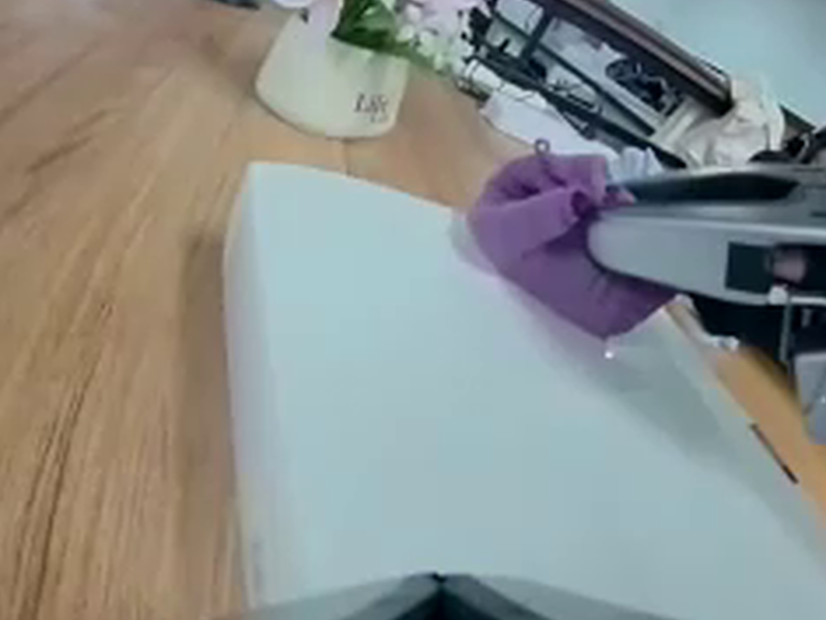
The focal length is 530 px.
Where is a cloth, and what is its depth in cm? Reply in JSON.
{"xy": [533, 208], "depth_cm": 21.9}
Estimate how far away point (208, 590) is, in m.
0.144
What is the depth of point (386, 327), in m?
0.174
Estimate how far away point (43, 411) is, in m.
0.158
